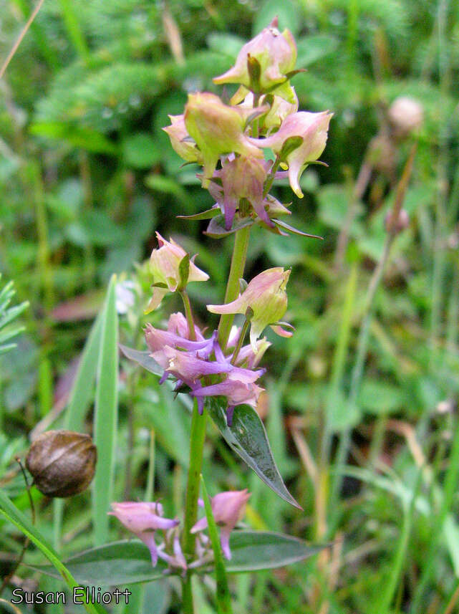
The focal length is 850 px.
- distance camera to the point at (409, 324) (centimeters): 23.8
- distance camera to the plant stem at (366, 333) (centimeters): 17.7
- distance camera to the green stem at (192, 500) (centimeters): 12.3
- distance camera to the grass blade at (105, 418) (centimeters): 14.0
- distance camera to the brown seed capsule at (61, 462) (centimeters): 12.7
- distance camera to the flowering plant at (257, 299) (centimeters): 11.0
